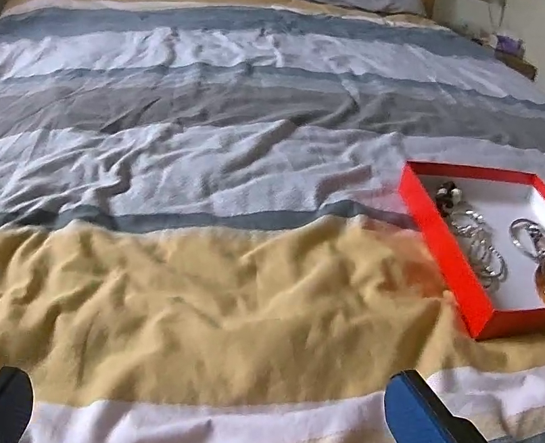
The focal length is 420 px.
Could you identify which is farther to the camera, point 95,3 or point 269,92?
point 95,3

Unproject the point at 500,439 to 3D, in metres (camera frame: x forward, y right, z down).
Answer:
(0.207, 0.149, 0.130)

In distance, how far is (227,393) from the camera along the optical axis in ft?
0.770

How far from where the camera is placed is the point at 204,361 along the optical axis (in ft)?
0.822

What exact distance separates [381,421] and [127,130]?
0.444 metres

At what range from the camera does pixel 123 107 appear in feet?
1.813

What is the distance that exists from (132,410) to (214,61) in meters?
0.668

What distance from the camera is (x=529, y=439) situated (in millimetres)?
221

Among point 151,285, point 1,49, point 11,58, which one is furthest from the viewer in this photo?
point 1,49

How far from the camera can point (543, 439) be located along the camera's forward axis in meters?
0.221

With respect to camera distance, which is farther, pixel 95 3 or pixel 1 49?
pixel 95 3

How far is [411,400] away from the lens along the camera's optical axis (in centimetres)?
9.5

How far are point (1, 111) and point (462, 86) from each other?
88.0cm

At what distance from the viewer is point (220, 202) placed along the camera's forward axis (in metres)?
0.403

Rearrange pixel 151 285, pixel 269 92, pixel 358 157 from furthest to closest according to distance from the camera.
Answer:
1. pixel 269 92
2. pixel 358 157
3. pixel 151 285

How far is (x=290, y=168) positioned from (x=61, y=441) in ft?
1.154

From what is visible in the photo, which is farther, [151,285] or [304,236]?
[304,236]

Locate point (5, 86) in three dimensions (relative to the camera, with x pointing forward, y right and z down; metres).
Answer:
(0.620, -0.474, -0.258)

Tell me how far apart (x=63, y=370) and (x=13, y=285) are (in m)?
0.098

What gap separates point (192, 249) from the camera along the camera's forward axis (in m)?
0.339

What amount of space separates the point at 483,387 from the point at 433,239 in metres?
0.152

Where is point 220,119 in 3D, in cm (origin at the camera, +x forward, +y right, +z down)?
(53.8, -6.6, -13.5)

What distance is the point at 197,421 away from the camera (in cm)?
21.7
